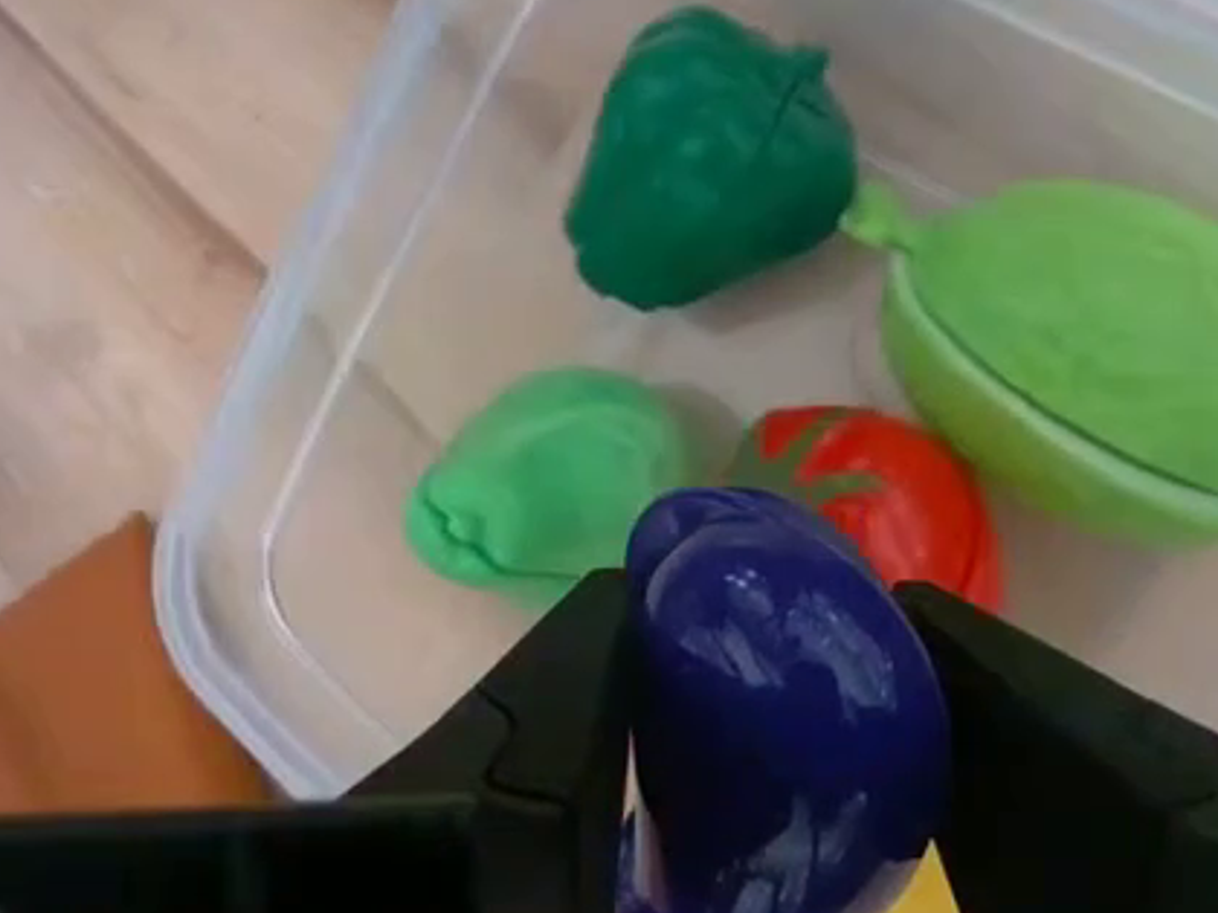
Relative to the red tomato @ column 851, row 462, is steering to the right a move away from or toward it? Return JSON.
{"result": "toward"}
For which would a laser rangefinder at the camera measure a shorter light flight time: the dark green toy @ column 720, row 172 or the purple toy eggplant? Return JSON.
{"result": "the purple toy eggplant"}
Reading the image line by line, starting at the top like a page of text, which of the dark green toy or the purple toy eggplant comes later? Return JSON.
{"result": "the purple toy eggplant"}
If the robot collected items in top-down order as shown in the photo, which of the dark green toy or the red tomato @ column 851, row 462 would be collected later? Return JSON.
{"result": "the red tomato"}
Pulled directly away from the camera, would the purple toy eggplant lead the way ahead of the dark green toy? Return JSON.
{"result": "no"}
